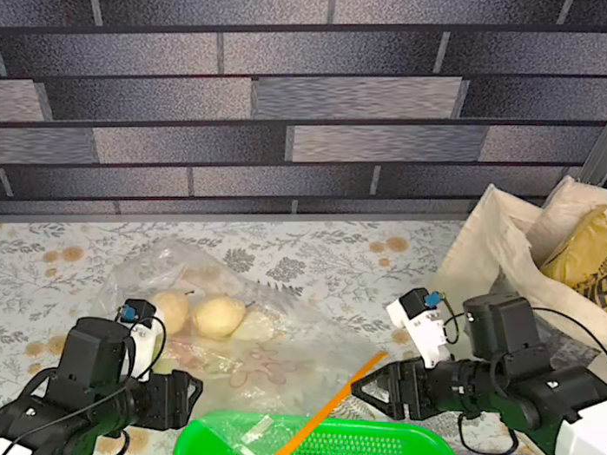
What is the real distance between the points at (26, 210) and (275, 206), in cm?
50.1
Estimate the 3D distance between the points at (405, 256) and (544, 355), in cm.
55.1
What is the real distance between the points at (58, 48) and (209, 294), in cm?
47.2
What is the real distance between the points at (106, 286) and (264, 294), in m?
0.281
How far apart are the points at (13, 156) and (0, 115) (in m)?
0.088
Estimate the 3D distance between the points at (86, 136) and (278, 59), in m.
0.367
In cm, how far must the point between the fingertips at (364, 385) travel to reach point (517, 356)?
21.6
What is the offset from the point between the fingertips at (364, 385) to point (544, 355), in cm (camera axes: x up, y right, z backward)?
6.0, 15.0, 16.3
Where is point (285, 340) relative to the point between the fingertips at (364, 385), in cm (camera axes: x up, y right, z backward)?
3.3, -8.3, -24.2
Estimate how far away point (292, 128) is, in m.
1.125
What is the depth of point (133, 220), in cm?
124.6
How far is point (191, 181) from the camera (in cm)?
121.0
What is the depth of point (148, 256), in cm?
114.6
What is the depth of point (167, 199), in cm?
124.8
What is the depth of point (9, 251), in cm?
118.5
